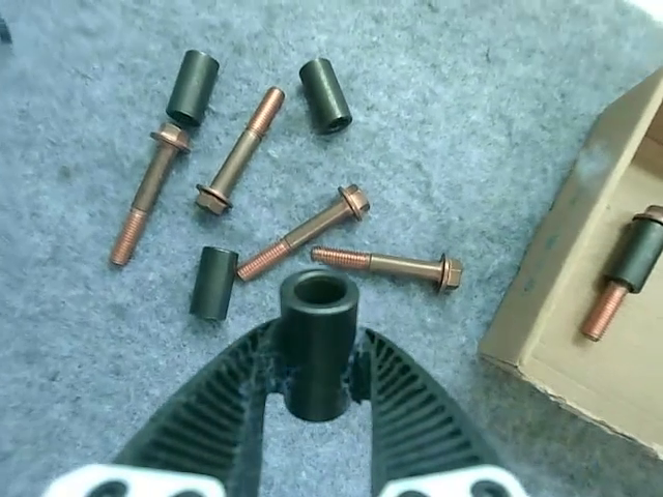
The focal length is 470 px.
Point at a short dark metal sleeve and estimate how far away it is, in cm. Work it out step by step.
Pixel: (329, 111)
Endpoints: (312, 60), (336, 130)
Span in pixels = √((336 - 312)² + (130 - 60)²) = 74 px
Real span ≈ 3.7 cm
Depth = focal length · real span / span in pixels = 470 · 3.7 / 74 = 23.5 cm
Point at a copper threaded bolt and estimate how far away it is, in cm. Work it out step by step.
Pixel: (353, 204)
Endpoints: (260, 274), (363, 193)
Span in pixels = √((363 - 260)² + (274 - 193)²) = 131 px
Real span ≈ 6.7 cm
Depth = focal length · real span / span in pixels = 470 · 6.7 / 131 = 24.0 cm
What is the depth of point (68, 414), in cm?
22.7
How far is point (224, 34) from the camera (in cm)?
25.5
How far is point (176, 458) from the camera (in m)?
0.08
